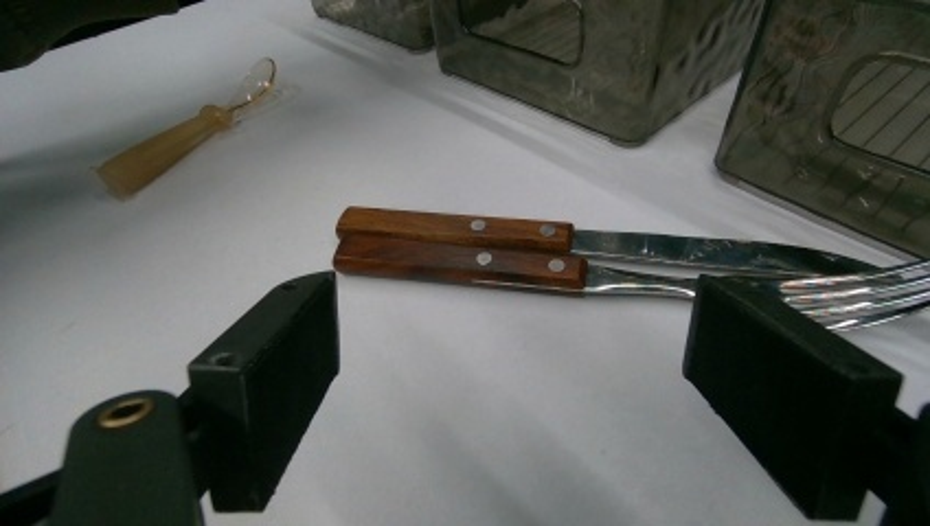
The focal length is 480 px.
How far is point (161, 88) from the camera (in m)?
0.347
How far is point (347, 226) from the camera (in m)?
0.196
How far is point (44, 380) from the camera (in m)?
0.178
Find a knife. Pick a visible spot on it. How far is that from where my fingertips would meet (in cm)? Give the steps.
Where the fingertips would meet: pixel (502, 291), depth ≈ 11.2 cm
Knife: pixel (472, 231), depth ≈ 18.6 cm
Forward = object depth - fingertip depth = 18.6 - 11.2 = 7.4 cm
Right of the fingertips ≈ -0.6 cm
Down from the fingertips ≈ -1.9 cm
Straight-line distance = √(forward² + right² + down²) = √(7.4² + (-0.6)² + (-1.9)²) = 7.7 cm
